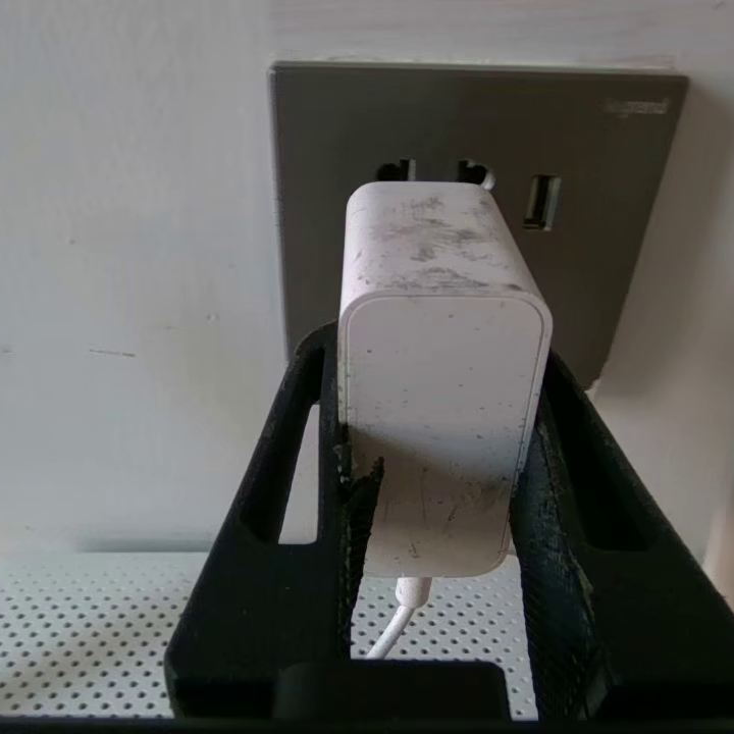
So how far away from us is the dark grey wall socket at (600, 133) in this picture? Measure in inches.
~5.6 inches.
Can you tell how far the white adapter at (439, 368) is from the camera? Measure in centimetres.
~9.5 centimetres.
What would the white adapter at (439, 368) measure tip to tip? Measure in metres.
~0.071 metres.
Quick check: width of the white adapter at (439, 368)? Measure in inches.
~1.2 inches.
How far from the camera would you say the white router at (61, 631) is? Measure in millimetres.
~196 millimetres.
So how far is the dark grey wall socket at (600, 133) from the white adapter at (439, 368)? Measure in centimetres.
~8.0 centimetres.
